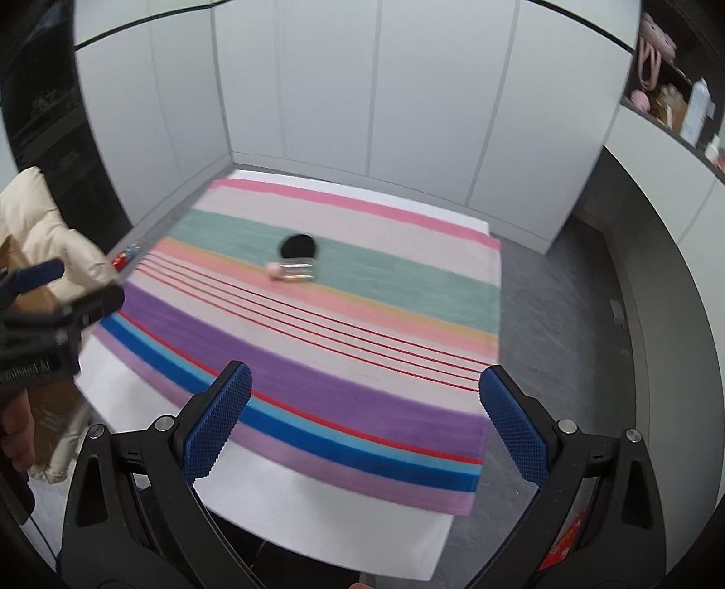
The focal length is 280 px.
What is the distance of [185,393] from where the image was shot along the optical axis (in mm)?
255

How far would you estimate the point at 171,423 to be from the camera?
0.063m

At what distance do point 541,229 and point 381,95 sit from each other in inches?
34.66

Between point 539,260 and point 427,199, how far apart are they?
1.950ft

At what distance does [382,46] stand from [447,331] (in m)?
1.020

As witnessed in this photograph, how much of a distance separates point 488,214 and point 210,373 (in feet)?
3.868

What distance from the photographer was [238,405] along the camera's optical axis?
9.5 cm

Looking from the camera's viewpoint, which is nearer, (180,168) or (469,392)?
(469,392)

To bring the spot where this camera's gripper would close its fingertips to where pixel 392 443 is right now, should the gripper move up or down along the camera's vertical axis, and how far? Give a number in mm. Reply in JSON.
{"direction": "down", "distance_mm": 121}

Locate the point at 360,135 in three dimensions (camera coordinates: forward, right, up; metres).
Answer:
(1.083, -0.013, 0.649)

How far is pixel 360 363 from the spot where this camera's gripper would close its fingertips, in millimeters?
177

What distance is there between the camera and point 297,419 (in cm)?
25.5

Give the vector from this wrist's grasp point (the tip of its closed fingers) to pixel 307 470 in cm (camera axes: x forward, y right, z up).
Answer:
(9.4, -5.5, -14.3)

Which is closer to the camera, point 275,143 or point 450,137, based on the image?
point 450,137

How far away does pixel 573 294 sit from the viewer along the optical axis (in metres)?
0.980

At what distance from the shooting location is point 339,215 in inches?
17.87

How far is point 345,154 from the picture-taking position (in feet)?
3.894

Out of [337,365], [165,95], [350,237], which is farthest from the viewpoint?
[165,95]

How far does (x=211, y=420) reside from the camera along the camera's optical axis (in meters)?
0.073

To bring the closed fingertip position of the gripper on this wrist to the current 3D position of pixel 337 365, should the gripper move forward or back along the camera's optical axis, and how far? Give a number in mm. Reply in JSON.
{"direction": "forward", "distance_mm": 167}

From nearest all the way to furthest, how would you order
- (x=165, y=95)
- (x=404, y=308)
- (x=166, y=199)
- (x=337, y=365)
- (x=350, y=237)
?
(x=337, y=365), (x=404, y=308), (x=350, y=237), (x=165, y=95), (x=166, y=199)

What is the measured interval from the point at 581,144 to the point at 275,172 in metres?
1.457

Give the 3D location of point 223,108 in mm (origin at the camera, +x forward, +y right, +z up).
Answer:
(1196, -790, 997)

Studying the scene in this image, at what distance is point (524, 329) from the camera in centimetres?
87.3

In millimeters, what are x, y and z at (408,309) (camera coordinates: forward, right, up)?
(347, 57, -29)

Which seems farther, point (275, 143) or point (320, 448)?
point (275, 143)

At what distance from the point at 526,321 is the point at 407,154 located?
2.675 ft
